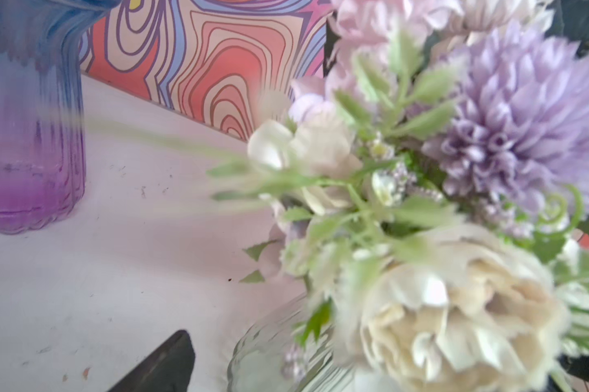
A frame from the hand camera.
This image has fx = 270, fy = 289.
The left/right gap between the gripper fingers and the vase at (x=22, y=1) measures 17 centimetres to the left.
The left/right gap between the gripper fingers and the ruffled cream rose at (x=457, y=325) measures 3 centimetres to the right.
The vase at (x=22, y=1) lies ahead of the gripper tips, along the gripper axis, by 12 centimetres.
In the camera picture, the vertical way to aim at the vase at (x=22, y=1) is up.
